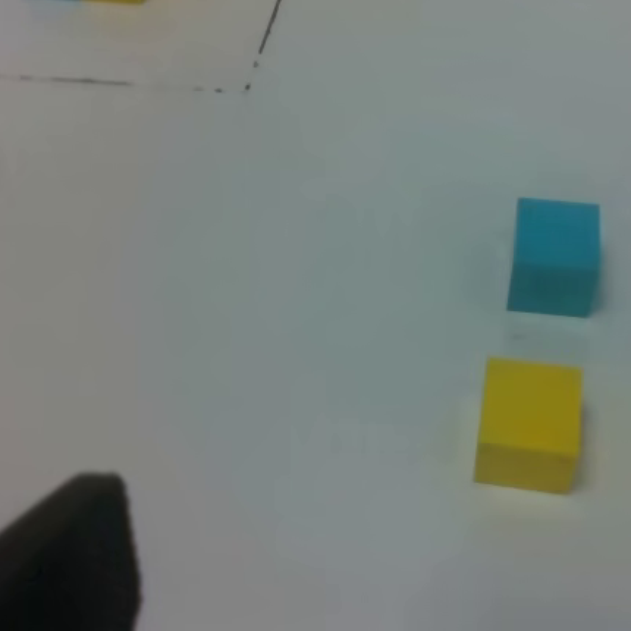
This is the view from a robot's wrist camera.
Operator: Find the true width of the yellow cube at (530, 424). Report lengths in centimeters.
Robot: approx. 4 cm
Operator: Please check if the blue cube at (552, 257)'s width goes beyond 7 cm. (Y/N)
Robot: N
